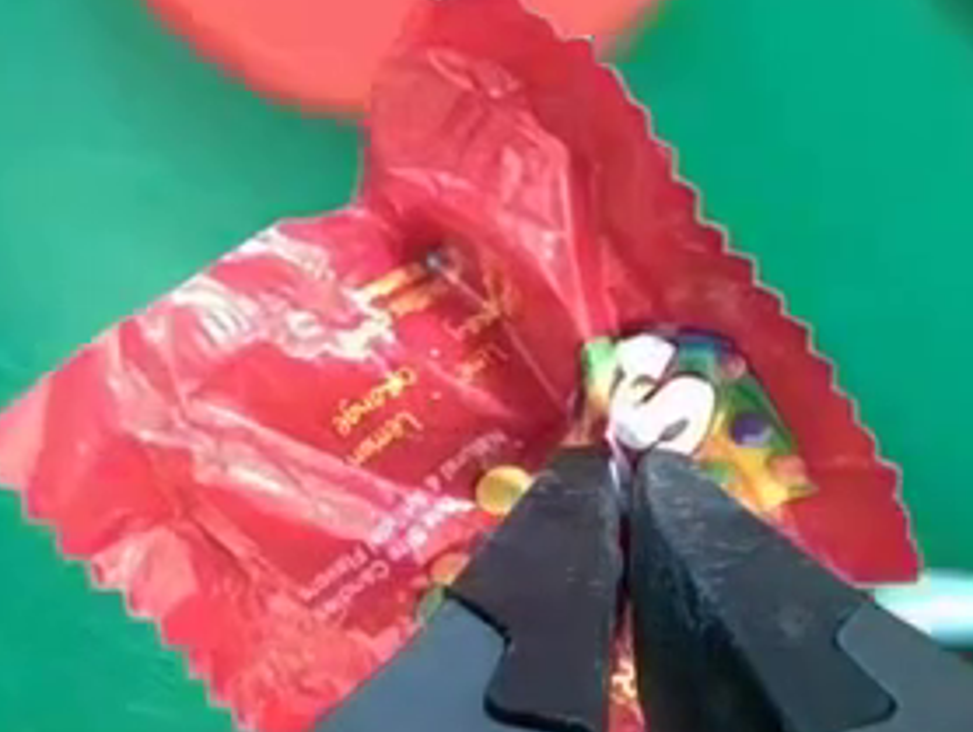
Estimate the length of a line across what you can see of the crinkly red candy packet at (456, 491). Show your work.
Actual span ≈ 6.4 cm
Endpoints: (230, 709), (723, 236)
Span in the image = √((723 − 230)² + (709 − 236)²) = 683 px
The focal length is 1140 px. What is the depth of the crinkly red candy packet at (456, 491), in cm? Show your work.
Depth = focal length × actual span ÷ span in the image = 1140 × 6.4 ÷ 683 = 10.7 cm
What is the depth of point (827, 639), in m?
0.07
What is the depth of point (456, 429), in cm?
10.9
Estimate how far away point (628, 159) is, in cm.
11.1
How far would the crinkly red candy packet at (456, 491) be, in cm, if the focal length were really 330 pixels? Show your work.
Depth = focal length × actual span ÷ span in the image = 330 × 6.4 ÷ 683 = 3.1 cm
